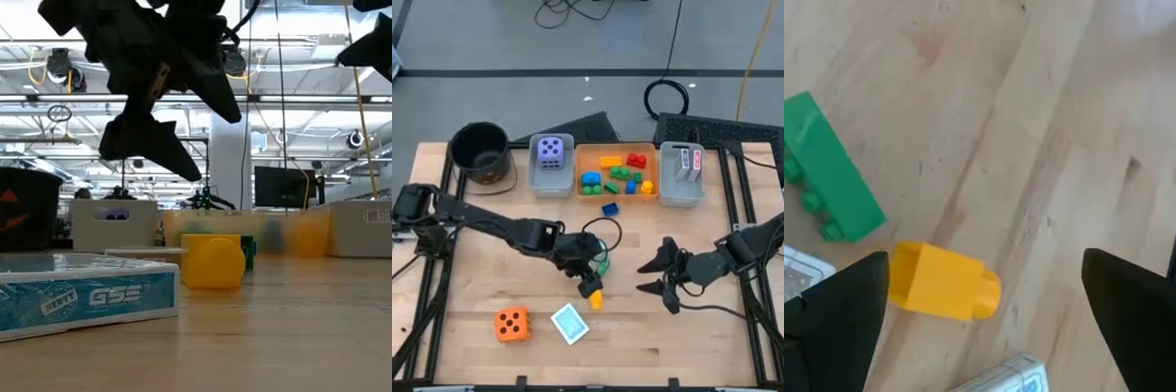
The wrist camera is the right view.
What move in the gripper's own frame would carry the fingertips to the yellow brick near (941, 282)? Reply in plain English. Move the gripper 16 millimeters to the left, 39 millimeters down and 49 millimeters forward.
